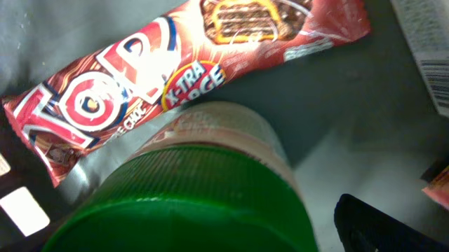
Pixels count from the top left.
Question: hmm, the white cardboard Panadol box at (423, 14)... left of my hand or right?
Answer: right

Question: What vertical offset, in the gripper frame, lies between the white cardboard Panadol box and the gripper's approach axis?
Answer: up by 7.3 cm

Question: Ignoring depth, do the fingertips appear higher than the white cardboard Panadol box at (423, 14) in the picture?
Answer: no

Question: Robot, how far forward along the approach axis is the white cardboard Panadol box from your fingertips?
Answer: about 3.6 cm

